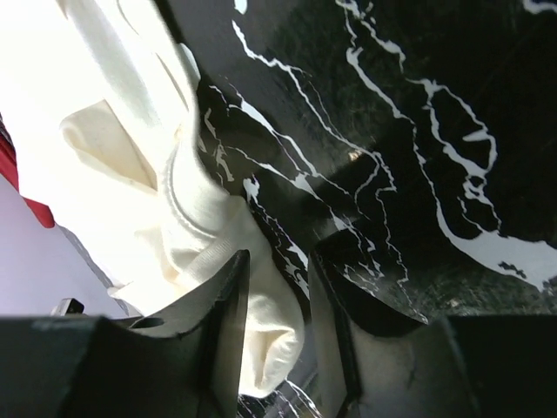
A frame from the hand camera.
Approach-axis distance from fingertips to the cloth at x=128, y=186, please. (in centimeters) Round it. Close to 6cm.
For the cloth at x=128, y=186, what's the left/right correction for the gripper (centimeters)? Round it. Something like 9cm to the left.
